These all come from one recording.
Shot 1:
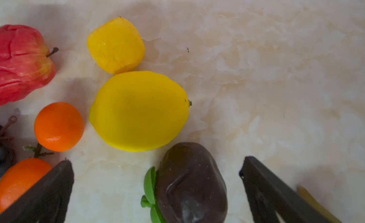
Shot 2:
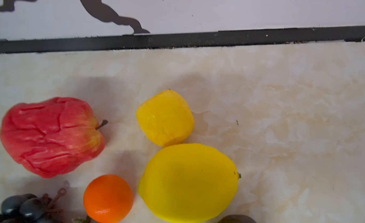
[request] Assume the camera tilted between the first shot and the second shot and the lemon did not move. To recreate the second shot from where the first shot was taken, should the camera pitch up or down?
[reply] up
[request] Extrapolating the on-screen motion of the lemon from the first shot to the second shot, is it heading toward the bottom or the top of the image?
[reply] the bottom
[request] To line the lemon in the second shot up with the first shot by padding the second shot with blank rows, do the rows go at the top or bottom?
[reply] bottom
